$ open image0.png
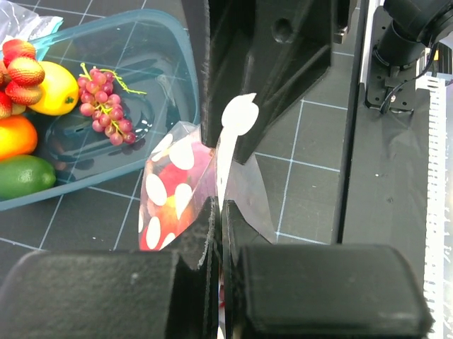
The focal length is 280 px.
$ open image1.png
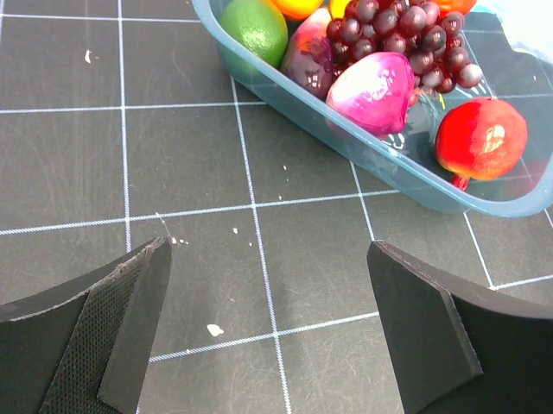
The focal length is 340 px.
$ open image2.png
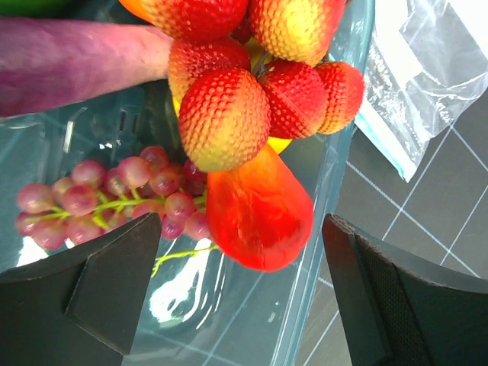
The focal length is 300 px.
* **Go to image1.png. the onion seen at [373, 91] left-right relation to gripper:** right
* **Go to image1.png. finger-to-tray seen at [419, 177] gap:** 159mm
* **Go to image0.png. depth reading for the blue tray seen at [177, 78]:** 467mm
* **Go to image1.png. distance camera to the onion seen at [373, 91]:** 255mm
